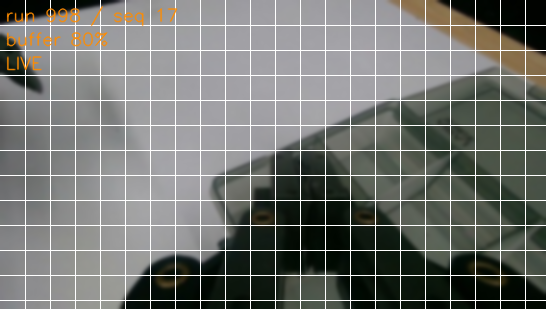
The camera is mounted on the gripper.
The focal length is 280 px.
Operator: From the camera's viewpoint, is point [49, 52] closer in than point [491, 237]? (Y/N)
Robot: N
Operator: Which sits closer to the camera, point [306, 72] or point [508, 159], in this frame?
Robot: point [508, 159]
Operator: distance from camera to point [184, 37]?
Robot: 289 millimeters
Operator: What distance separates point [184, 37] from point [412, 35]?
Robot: 245 millimeters
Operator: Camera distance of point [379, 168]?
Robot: 197 millimeters
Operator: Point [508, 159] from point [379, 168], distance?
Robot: 99 millimeters
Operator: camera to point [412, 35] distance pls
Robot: 304 millimeters
